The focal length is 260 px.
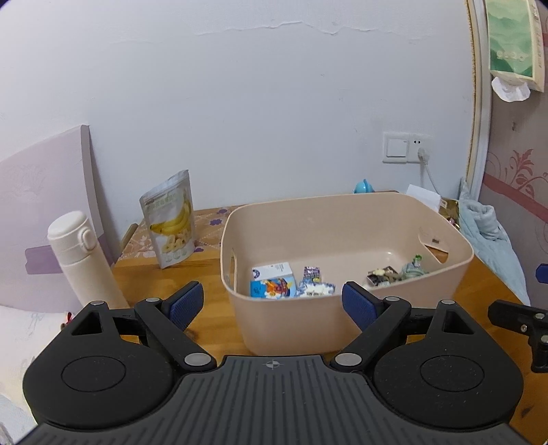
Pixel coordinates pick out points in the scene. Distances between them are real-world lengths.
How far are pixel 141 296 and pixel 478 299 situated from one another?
56.2 cm

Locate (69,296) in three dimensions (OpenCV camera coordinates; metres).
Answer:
(-0.630, 0.225, 0.580)

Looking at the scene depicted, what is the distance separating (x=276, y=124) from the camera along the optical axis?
0.59 m

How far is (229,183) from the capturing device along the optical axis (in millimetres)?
641

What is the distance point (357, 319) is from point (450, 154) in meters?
0.83

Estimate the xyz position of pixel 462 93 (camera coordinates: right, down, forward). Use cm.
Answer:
(61.7, -42.4, 57.9)

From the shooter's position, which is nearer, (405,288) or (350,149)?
(405,288)

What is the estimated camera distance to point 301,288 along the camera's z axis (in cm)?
33.2

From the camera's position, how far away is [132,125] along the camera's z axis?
0.53m

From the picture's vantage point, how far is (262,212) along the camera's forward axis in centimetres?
38.3

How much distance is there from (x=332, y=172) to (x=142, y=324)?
642 millimetres

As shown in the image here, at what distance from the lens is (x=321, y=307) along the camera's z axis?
0.21m

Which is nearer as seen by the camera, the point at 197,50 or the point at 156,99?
the point at 197,50

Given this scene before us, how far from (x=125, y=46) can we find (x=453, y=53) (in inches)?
36.91

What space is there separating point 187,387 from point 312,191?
65.6 cm

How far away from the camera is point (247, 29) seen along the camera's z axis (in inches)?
18.30

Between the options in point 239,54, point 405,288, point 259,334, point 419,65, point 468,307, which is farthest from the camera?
point 419,65

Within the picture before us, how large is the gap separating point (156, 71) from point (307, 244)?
0.52m

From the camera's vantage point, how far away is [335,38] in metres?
0.49

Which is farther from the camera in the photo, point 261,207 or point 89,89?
point 89,89

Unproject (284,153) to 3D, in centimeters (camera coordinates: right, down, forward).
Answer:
(3.0, -17.6, 62.3)

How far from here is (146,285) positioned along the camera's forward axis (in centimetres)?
40.1

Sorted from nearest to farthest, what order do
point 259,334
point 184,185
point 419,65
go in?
point 259,334
point 184,185
point 419,65
